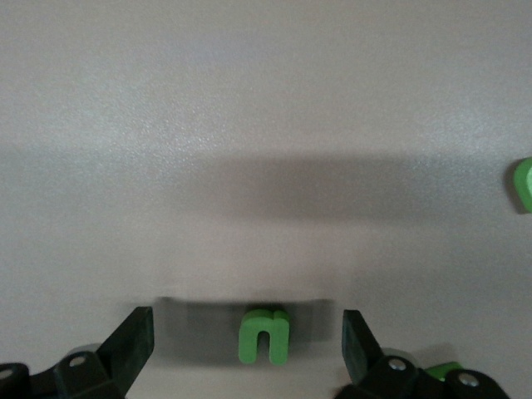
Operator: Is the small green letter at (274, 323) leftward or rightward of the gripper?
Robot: right
